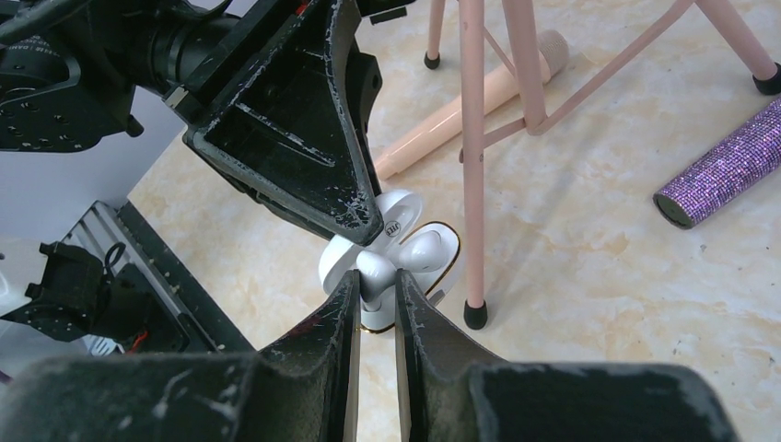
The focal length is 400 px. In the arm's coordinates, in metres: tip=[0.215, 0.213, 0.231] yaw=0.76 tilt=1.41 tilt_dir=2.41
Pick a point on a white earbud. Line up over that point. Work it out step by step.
White earbud: at (421, 253)
Going straight down, the gripper lands at: (490, 374)
Error right in the image ≈ 0.015 m (measured parallel to the ground, though from here the point appears left of the landing spot)
Error up in the image ≈ 0.011 m
Image right, in the arm's axes = (cos(yaw), sin(yaw)) = (cos(0.76), sin(0.76)) = (0.725, 0.689)
Image up, in the arm's axes = (-sin(yaw), cos(yaw)) = (-0.689, 0.725)
Move = error right · image right + error up · image up = 0.015 · (0.725, 0.689) + 0.011 · (-0.689, 0.725) = (0.003, 0.018) m
Target = tip + move = (0.215, 0.213) + (0.003, 0.018) = (0.218, 0.231) m
Length of the move = √(0.003² + 0.018²) = 0.018 m
Lined up already (within 0.02 m)? 0.018 < 0.02, so yes
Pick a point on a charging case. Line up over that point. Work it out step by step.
Charging case: at (400, 203)
Going straight down, the gripper lands at: (490, 374)
Error right in the image ≈ 0.011 m (measured parallel to the ground, though from here the point appears left of the landing spot)
Error up in the image ≈ 0.027 m
Image right, in the arm's axes = (cos(yaw), sin(yaw)) = (cos(0.76), sin(0.76)) = (0.725, 0.689)
Image up, in the arm's axes = (-sin(yaw), cos(yaw)) = (-0.689, 0.725)
Move = error right · image right + error up · image up = 0.011 · (0.725, 0.689) + 0.027 · (-0.689, 0.725) = (-0.011, 0.027) m
Target = tip + move = (0.215, 0.213) + (-0.011, 0.027) = (0.204, 0.240) m
Length of the move = √((-0.011)² + 0.027²) = 0.029 m
Lined up already (within 0.02 m)? 0.029 ≥ 0.02, so no
